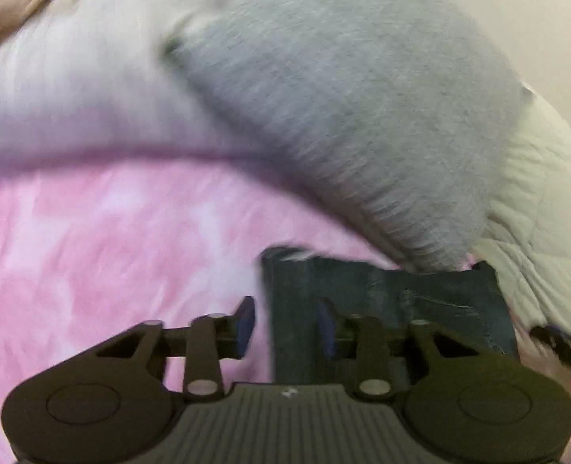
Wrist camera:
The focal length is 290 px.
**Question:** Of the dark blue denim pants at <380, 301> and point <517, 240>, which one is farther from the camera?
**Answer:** Point <517, 240>

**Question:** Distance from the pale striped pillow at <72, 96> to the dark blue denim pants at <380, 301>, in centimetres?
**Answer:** 31.5 centimetres

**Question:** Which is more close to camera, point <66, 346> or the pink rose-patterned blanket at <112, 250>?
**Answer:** Point <66, 346>

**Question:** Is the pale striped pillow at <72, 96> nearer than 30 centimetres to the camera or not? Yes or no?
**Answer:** Yes

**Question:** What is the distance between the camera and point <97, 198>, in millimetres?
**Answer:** 222 millimetres

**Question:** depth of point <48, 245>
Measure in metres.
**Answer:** 0.181 metres

